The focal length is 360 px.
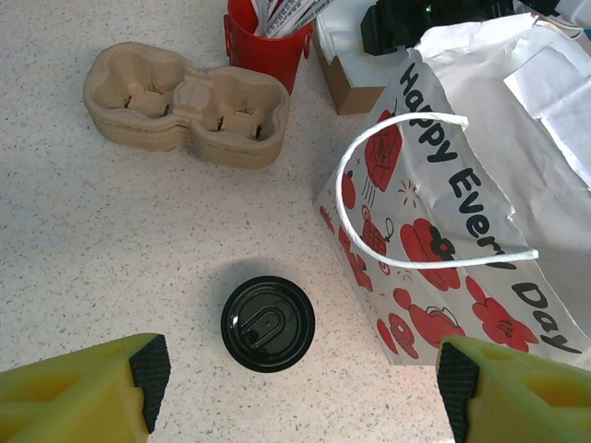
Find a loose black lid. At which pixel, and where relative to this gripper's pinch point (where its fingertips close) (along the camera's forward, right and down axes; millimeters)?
(268,323), offset (262, -28, 67)

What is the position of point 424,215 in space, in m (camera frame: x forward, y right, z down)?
(0.241, 0.086, -0.004)

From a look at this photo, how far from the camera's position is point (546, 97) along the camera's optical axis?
0.266m

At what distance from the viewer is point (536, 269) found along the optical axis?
0.578ft

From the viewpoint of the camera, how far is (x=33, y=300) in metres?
0.366

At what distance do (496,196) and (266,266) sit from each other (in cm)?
27.6

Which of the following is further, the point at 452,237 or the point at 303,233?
the point at 303,233

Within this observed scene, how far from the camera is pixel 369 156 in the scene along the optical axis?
0.288m

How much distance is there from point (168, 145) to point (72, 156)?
13.0cm

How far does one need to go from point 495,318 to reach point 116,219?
0.384 meters

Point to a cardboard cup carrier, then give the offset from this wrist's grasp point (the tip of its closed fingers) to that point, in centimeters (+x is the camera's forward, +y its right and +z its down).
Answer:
(186, 106), offset (28.9, -11.8, -15.6)

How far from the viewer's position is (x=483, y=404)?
0.071m

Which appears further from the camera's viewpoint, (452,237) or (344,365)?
(344,365)

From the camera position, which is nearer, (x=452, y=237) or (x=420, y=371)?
(x=452, y=237)

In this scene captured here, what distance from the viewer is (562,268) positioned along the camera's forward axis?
0.298 metres

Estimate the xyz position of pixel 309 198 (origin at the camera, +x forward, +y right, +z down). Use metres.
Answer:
(0.460, 0.018, -0.028)

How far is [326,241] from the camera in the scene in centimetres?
44.2

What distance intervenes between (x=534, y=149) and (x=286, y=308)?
26.0cm

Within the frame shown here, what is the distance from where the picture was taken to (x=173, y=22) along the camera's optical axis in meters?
0.528
